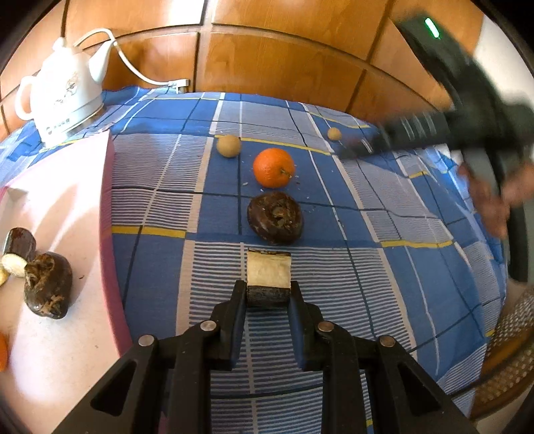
Can you tell me if the blue plaid cloth located at (395,253) is right or left of the dark brown round fruit located at (273,214) in this shot?
1) left 2) right
2) right
Does the dark brown round fruit located at (273,214) measure under 1.9 centimetres across?
1) No 2) Yes
1) No
